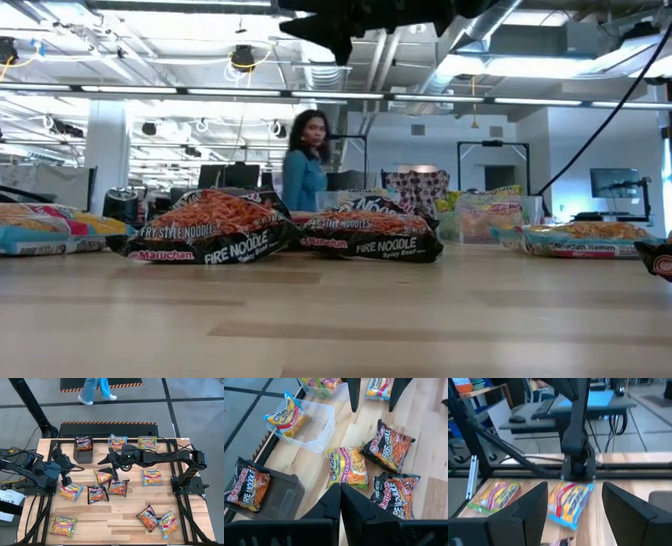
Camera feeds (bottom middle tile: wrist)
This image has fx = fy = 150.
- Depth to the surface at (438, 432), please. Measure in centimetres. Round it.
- That's 46 cm.
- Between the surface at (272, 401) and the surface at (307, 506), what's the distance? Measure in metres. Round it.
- 1.77 m or so.
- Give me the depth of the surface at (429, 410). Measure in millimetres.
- Estimated at 502 mm.
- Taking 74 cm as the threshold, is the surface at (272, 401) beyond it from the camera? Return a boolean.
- true
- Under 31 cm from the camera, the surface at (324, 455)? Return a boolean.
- false
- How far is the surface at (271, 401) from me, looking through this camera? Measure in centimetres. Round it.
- It's 180 cm away.
